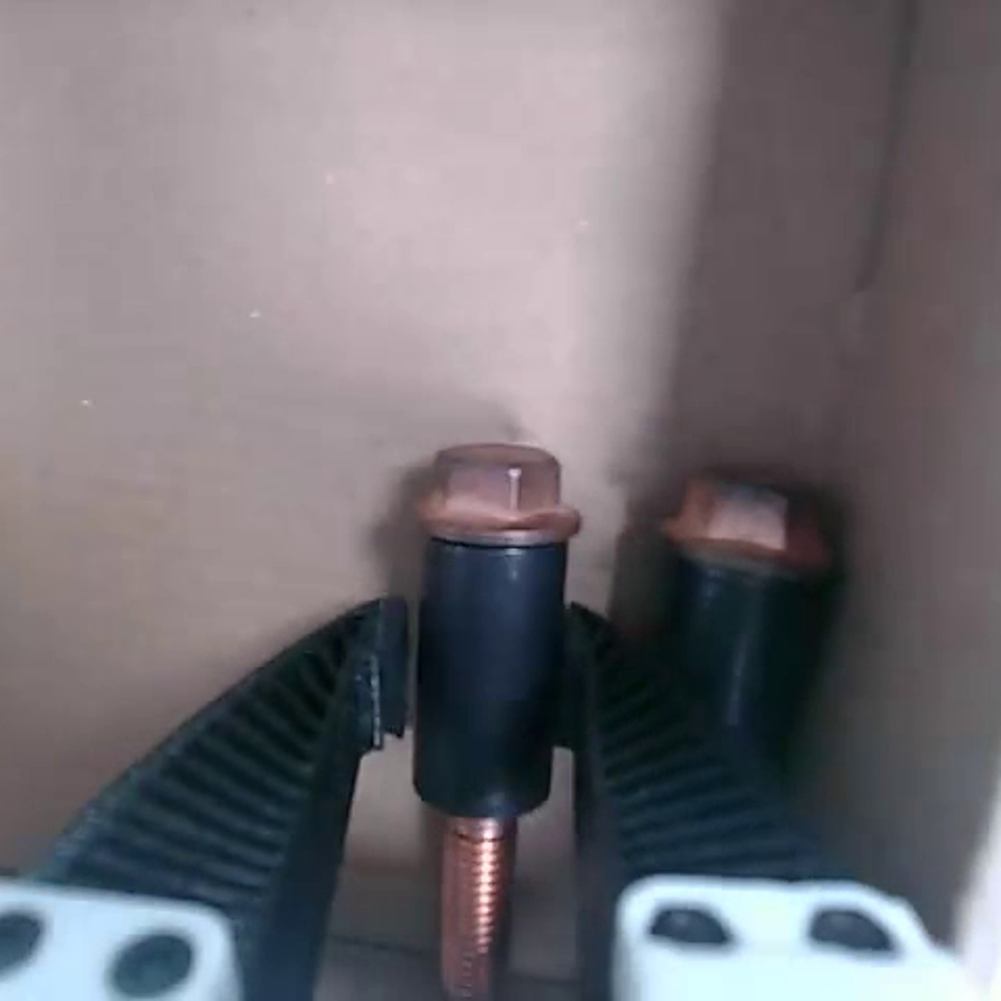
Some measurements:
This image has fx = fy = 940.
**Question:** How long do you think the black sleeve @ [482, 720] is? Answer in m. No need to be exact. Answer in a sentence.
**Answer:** A ruler laid along the black sleeve @ [482, 720] would read about 0.04 m.

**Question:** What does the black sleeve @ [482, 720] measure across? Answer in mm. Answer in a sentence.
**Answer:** The physical width of the black sleeve @ [482, 720] comes out to 19 mm.

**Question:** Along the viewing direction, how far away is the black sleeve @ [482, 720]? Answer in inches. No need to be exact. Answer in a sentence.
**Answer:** The range from the camera to the black sleeve @ [482, 720] is 5 in.

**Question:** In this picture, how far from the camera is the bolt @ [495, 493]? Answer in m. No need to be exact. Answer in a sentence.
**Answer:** The bolt @ [495, 493] lies at roughly 0.11 m from the camera.

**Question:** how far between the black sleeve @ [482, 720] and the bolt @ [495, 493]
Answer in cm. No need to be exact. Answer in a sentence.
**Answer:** distance from the black sleeve @ [482, 720] to the bolt @ [495, 493] is roughly 3 cm

